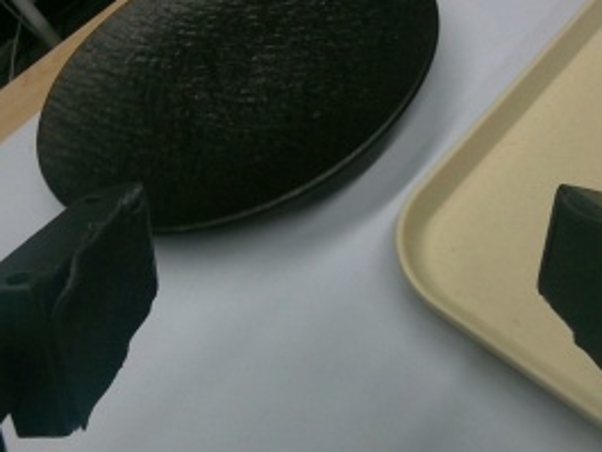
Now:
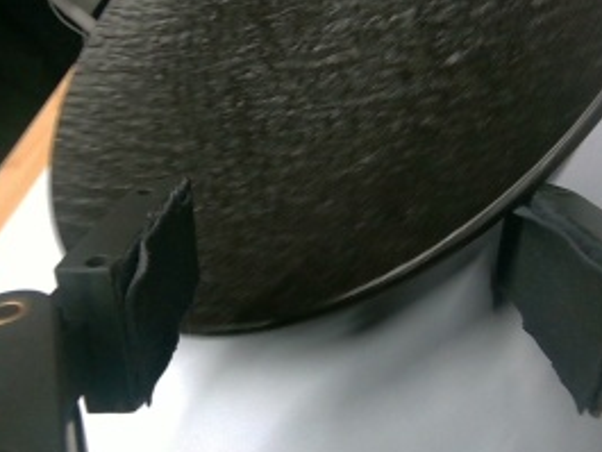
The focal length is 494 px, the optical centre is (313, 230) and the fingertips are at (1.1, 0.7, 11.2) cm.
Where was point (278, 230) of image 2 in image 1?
[199, 188]
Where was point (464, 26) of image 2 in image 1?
[325, 98]
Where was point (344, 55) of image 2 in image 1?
[258, 99]
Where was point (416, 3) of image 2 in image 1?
[304, 79]
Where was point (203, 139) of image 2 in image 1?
[157, 130]
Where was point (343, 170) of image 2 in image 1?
[244, 162]
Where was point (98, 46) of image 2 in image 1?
[88, 51]
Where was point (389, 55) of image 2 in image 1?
[283, 105]
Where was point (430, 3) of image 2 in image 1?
[312, 81]
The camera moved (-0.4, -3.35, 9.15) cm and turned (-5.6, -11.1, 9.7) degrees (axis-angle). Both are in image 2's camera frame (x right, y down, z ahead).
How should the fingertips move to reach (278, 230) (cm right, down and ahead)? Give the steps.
In image 1: (199, 188)
Lens distortion: small
Corrected for the turn = (199, 188) rotated by (5.6, 11.1, -9.7) degrees = (286, 152)
Shift in y = 152 - 230 = -78 px
Pixels from centre = 152 - 230 = -78 px
Depth = (focal length · move down - pixels from centre · move ahead) / shift = (494 · (-3.35) - (-78) · 9.15) / (-78) = (-1654.9 - (-713.7)) / (-78) = -941.2 / (-78) = 12.1 cm
Right of the camera = (x - centre x) · depth / focal length = (278 - 313) · 12.1 / 494 = -0.9 cm
Down from the camera = (y - centre y) · depth / focal length = (230 - 230) · 12.1 / 494 = 0.0 cm
Offset = (right, down, depth) - fingertips = (-0.9, 0.0, 12.1) - (1.1, 0.7, 11.2) = (-2.0, -0.7, 0.9) cm
Is that point where the fingertips would close? maybe
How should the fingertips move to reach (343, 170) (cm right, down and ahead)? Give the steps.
In image 1: (244, 162)
Lens distortion: small
Corrected for the turn = (244, 162) rotated by (5.6, 11.1, -9.7) degrees = (325, 118)
Shift in y = 118 - 170 = -52 px
Pixels from centre = 118 - 230 = -112 px
Depth = (focal length · move down - pixels from centre · move ahead) / shift = (494 · (-3.35) - (-112) · 9.15) / (-52) = (-1654.9 - (-1024.8)) / (-52) = -630.1 / (-52) = 12.1 cm
Right of the camera = (x - centre x) · depth / focal length = (343 - 313) · 12.1 / 494 = 0.7 cm
Down from the camera = (y - centre y) · depth / focal length = (170 - 230) · 12.1 / 494 = -1.5 cm
Offset = (right, down, depth) - fingertips = (0.7, -1.5, 12.1) - (1.1, 0.7, 11.2) = (-0.4, -2.2, 0.9) cm
Is that point where the fingertips would close? maybe
